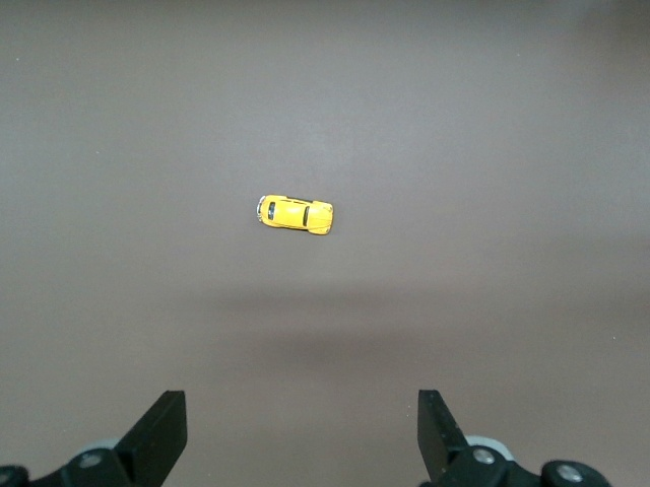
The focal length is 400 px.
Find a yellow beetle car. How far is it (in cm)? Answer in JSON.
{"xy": [280, 212], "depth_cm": 56.2}
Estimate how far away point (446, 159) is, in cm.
58.5
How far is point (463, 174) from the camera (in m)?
0.588
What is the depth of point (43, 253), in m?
0.595
